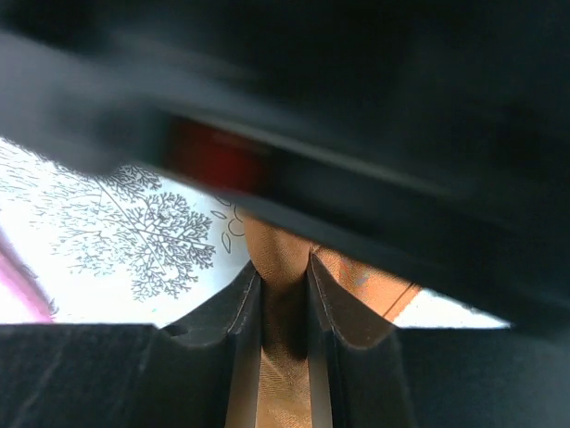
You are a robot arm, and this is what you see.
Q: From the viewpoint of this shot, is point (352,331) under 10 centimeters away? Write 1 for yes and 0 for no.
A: 1
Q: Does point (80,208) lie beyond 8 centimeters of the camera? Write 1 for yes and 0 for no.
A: 1
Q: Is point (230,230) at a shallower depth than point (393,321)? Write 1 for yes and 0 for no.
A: 1
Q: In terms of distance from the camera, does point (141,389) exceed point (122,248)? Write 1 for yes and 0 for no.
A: 0
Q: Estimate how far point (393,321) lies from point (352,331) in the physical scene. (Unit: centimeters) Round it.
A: approximately 11 centimeters
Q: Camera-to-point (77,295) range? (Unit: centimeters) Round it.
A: approximately 15 centimeters
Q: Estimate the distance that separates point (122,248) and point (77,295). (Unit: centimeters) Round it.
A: approximately 3 centimeters
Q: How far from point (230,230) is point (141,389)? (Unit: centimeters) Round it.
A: approximately 11 centimeters
